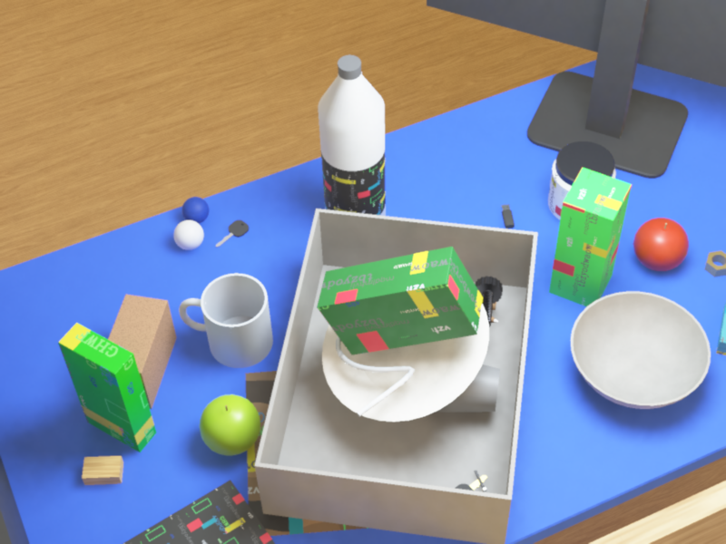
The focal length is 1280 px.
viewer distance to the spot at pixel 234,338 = 1.66 metres
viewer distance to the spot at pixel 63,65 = 3.28 metres
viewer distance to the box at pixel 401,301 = 1.53 metres
